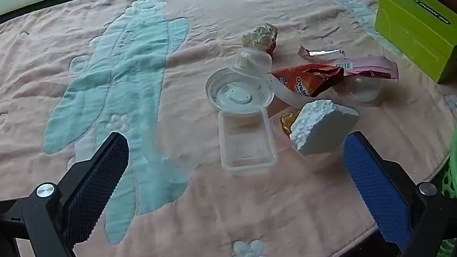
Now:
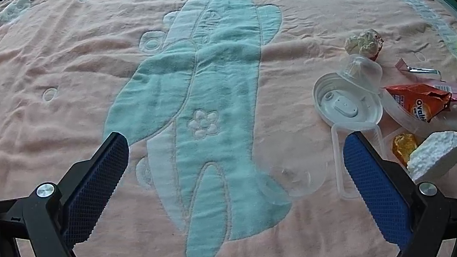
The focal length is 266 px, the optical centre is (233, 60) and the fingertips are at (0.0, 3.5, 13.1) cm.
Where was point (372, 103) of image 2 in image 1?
[267, 89]
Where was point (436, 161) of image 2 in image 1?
[310, 129]
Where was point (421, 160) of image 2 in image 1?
[300, 130]
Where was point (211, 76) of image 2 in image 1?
[124, 85]
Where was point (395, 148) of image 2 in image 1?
[283, 125]
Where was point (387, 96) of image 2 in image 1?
[274, 80]
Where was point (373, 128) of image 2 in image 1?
[260, 110]
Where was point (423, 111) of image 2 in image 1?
[303, 87]
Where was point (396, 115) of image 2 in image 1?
[284, 95]
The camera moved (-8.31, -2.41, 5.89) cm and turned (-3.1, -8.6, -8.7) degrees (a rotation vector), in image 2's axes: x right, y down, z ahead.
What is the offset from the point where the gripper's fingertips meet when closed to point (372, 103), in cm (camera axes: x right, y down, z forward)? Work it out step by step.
Same point in image 1: (267, 89)
Lens distortion: too large to triangulate
Depth by eye ~ 31.3 cm
Right of the camera ~ 18.4 cm
Down from the camera ~ 5.7 cm
From the fingertips = (right, down, depth) - fingertips = (18.4, 5.7, 31.3) - (0.0, 3.5, 13.1) = (18.4, 2.2, 18.2) cm
If I closed now, would that point be between the fingertips? no
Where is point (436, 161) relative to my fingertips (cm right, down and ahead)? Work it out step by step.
Same point in image 1: (310, 129)
Lens distortion: too large to triangulate
Depth by eye ~ 17.5 cm
Right of the camera ~ 18.3 cm
Down from the camera ~ 9.2 cm
From the fingertips = (right, down, depth) - fingertips = (18.3, 9.2, 17.5) - (0.0, 3.5, 13.1) = (18.3, 5.7, 4.4) cm
If I closed now, would that point be between the fingertips? no
